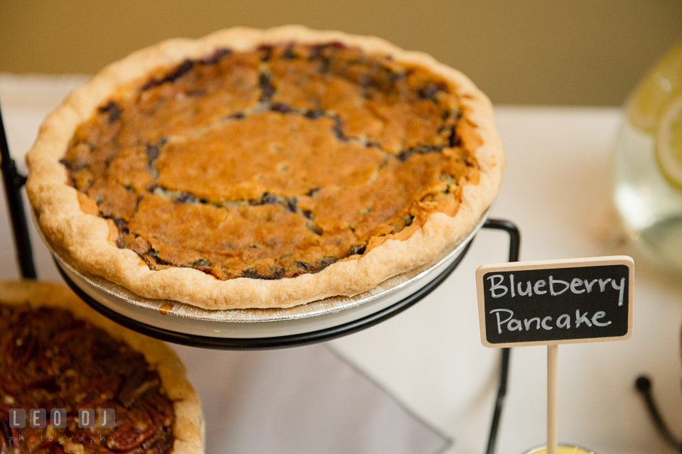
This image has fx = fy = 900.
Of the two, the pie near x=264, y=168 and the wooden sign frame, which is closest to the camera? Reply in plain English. Measured from the camera, the closer of the pie near x=264, y=168 and the wooden sign frame is the wooden sign frame.
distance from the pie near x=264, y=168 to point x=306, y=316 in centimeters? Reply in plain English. The pie near x=264, y=168 and point x=306, y=316 sit about 13.0cm from each other.
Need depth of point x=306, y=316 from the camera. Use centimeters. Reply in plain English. Seen from the camera, point x=306, y=316 lies at a depth of 41.5cm.
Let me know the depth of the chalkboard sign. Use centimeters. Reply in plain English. The estimated depth of the chalkboard sign from the camera is 40.2cm.
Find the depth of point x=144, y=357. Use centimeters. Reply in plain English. Point x=144, y=357 has a depth from the camera of 48.4cm.
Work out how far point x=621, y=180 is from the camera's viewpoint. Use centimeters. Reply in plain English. The camera is separated from point x=621, y=180 by 66.9cm.
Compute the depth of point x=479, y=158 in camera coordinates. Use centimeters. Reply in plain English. The camera's distance to point x=479, y=158 comes out to 49.1cm.
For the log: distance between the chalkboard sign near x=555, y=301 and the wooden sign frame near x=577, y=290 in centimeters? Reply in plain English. Going straight from the chalkboard sign near x=555, y=301 to the wooden sign frame near x=577, y=290 covers 1.1cm.
